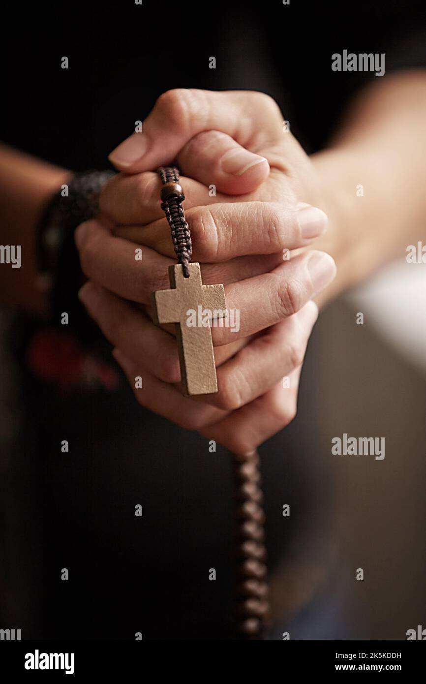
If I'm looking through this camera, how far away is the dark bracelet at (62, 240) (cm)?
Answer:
I'd say 35.7 cm.
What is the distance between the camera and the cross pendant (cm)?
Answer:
It's about 26.0 cm away.
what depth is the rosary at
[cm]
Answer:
I'd say 26.0 cm.
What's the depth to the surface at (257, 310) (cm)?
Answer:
I'd estimate 28.7 cm.
